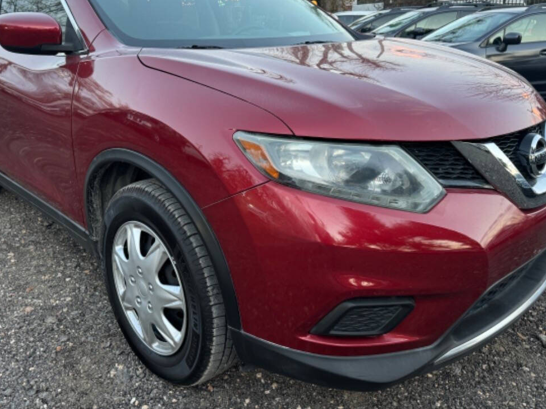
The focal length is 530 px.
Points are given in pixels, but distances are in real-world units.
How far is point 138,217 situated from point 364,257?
32.2 inches

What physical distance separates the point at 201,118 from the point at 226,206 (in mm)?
293

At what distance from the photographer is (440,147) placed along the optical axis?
157 cm

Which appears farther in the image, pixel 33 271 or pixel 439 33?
pixel 439 33

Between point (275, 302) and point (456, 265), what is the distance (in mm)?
515

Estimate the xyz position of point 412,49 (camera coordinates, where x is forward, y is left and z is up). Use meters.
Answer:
(2.42, -0.64, 0.70)

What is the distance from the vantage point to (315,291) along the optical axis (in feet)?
4.89

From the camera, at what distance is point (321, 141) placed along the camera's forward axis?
150 cm

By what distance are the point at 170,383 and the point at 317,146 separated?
3.71 feet

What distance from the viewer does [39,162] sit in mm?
2495

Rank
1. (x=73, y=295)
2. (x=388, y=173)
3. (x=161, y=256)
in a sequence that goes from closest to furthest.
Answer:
(x=388, y=173), (x=161, y=256), (x=73, y=295)

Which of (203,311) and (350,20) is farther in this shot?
(350,20)

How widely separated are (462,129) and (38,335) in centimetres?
198

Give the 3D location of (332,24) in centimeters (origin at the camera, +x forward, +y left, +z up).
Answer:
(297, -34, 102)

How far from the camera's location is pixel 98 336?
239cm

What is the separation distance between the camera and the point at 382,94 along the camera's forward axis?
1638 millimetres

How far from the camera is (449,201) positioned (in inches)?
59.4

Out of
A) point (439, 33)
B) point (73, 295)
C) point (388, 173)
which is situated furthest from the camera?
point (439, 33)

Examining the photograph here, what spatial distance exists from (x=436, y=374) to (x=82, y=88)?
1.80 metres

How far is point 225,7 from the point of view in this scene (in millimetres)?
2576

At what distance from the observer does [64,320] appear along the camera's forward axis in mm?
2514

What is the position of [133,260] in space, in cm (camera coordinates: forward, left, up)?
(195, 51, -20)

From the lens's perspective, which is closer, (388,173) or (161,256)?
(388,173)
